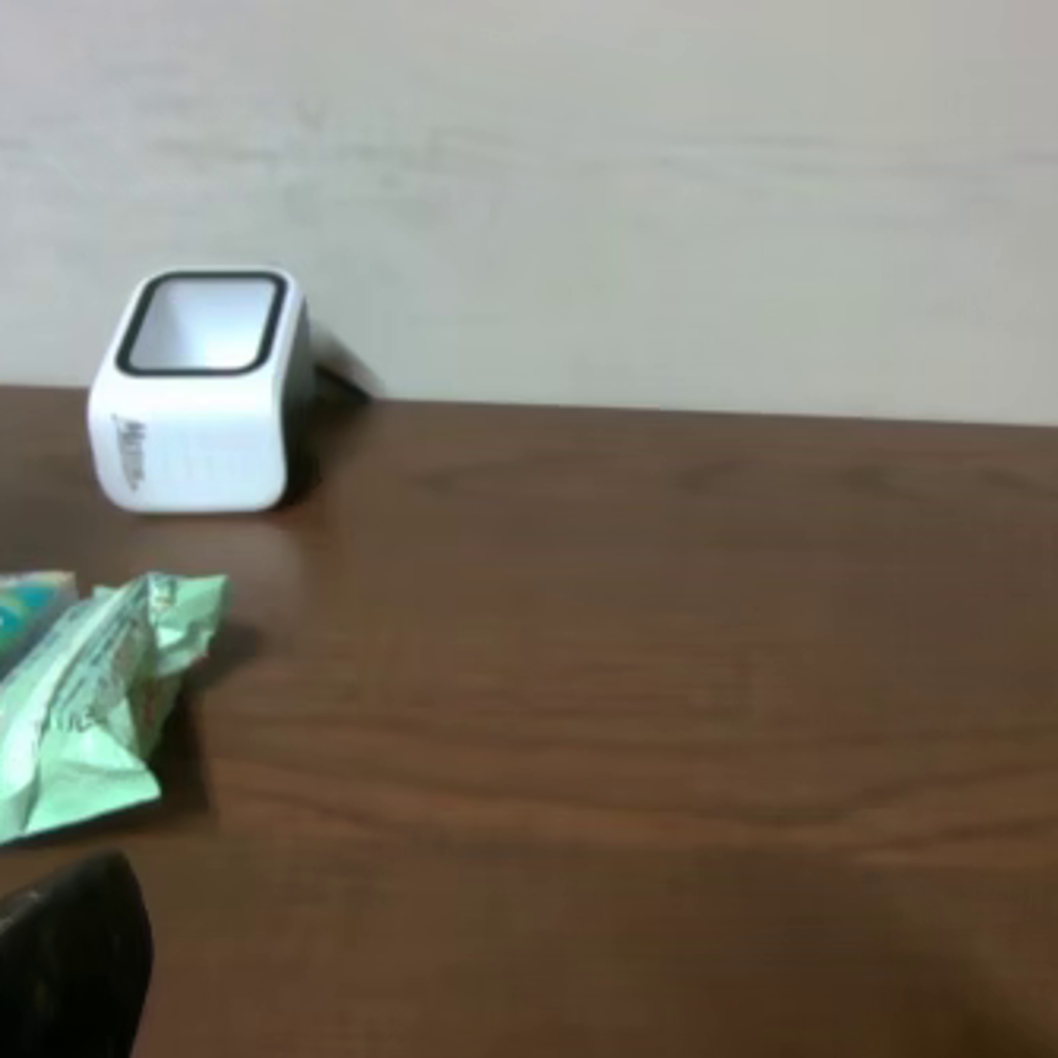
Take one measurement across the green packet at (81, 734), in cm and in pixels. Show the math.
Real size ≈ 10.4 cm
Opposite edges: (2, 840), (199, 578)
Apparent size = √((199 - 2)² + (840 - 578)²) = 328 px
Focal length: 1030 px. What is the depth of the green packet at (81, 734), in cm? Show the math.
Depth = focal length · real size / apparent size = 1030 · 10.4 / 328 = 32.7 cm
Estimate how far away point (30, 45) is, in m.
0.53
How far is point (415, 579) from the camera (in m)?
0.45
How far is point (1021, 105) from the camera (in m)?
0.52
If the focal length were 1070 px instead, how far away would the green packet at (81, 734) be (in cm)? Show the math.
Depth = focal length · real size / apparent size = 1070 · 10.4 / 328 = 33.9 cm
